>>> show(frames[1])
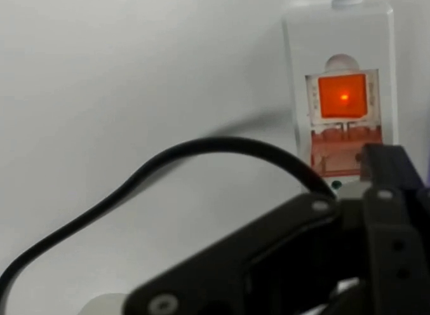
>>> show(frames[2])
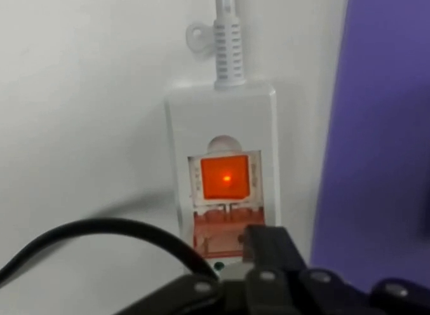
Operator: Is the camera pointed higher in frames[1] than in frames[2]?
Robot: No.
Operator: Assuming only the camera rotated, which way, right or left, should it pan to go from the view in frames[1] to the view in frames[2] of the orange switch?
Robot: Right.
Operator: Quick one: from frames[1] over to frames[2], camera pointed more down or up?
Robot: Up.
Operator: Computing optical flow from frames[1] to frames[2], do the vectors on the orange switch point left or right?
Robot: Left.
